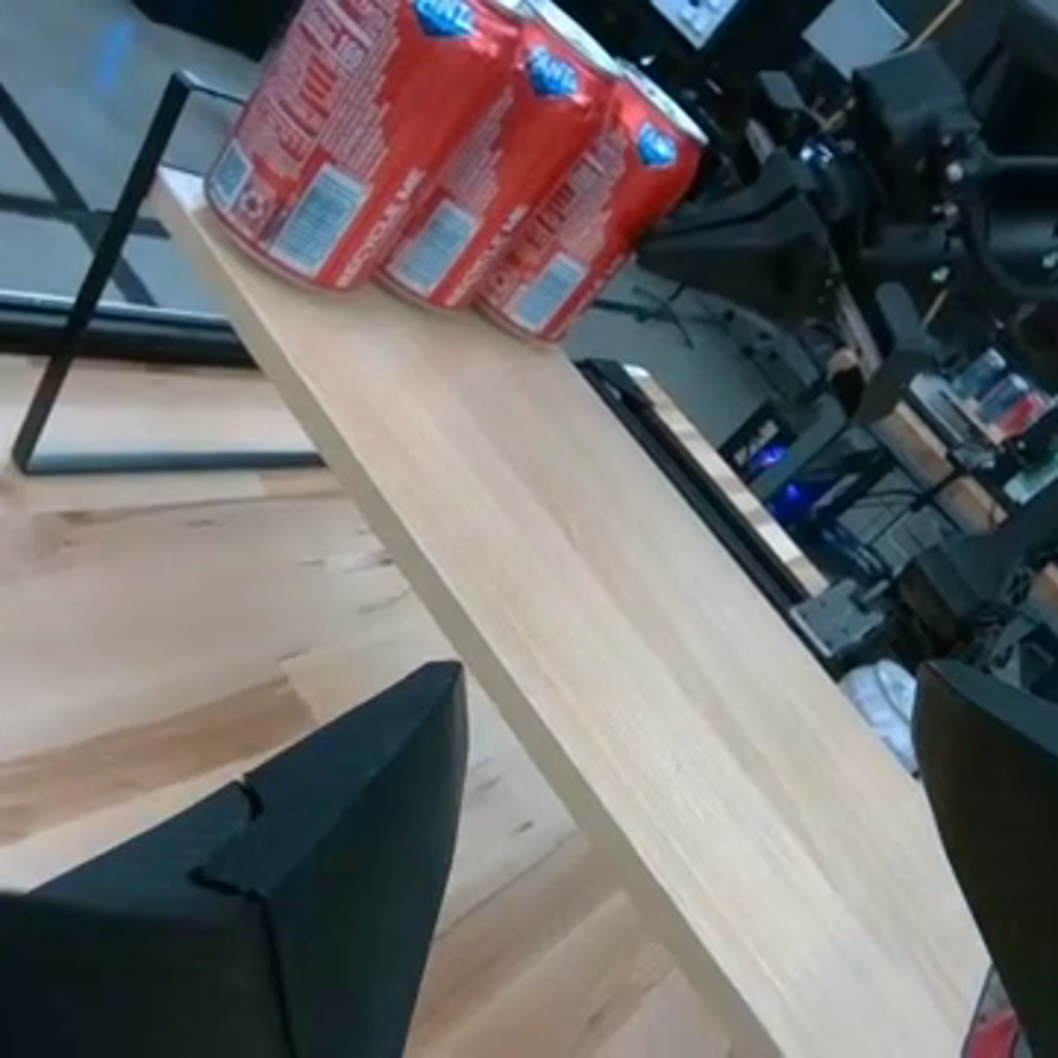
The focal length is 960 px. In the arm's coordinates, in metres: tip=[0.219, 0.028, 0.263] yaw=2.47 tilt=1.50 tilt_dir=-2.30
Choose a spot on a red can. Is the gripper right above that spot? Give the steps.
Red can: at (389, 69)
Spot straight below the gripper: below the image
Offset right in the image ~ -0.103 m
Offset up in the image ~ 0.227 m
Image right, in the arm's axes = (cos(yaw), sin(yaw)) = (cos(2.47), sin(2.47)) = (-0.783, 0.622)
Image up, in the arm's axes = (-sin(yaw), cos(yaw)) = (-0.622, -0.783)
Move = offset right * image right + offset up * image up = -0.103 * (-0.783, 0.622) + 0.227 * (-0.622, -0.783) = (-0.061, -0.242) m
Target = tip + move = (0.219, 0.028) + (-0.061, -0.242) = (0.158, -0.214) m
Distance to move = sqrt((-0.061)**2 + (-0.242)**2) = 0.250 m
Lined up (within 0.02 m)? 0.250 >= 0.02, so no
